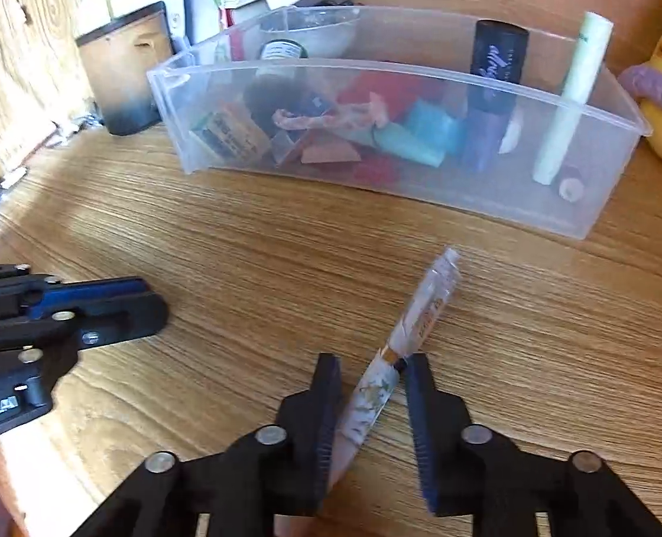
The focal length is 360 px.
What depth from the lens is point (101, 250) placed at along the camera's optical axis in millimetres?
196

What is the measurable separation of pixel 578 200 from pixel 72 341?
217mm

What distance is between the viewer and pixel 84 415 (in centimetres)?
12.7

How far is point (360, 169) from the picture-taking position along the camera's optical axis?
18.6 centimetres

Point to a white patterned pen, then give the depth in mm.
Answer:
[411,340], 130 mm

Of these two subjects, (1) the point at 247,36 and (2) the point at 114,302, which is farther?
(1) the point at 247,36

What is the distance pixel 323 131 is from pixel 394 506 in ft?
0.544

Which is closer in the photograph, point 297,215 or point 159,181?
point 297,215

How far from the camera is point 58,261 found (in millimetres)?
197

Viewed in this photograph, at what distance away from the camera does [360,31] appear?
0.260 m

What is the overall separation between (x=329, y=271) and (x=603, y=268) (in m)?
0.137

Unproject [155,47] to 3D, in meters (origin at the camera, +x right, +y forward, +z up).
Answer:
(-0.142, 0.225, 0.172)

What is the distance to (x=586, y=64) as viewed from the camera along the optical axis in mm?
123

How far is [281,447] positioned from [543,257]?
0.483 ft

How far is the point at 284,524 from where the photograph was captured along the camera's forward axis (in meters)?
0.091

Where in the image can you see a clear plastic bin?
(583, 216)

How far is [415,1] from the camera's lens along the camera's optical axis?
303mm

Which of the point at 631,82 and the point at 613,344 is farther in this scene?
the point at 631,82

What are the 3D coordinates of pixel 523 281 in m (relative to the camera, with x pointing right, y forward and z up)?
(0.086, 0.148, -0.006)
